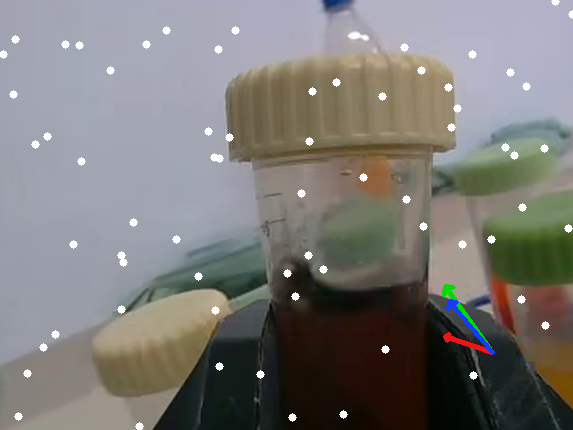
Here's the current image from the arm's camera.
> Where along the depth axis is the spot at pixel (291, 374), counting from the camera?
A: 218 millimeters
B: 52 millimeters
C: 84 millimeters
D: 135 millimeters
C
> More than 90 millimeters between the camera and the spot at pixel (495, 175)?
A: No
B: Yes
B
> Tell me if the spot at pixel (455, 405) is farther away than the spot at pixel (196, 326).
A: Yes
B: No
B
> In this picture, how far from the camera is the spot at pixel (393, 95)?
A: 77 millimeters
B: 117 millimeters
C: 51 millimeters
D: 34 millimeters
A
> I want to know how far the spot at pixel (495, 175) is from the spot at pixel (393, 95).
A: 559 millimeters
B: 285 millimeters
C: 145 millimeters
C
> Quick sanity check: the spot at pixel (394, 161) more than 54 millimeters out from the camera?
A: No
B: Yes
B
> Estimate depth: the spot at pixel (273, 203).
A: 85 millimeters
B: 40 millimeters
A
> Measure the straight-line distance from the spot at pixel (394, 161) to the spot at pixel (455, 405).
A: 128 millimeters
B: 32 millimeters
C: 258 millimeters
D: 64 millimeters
B
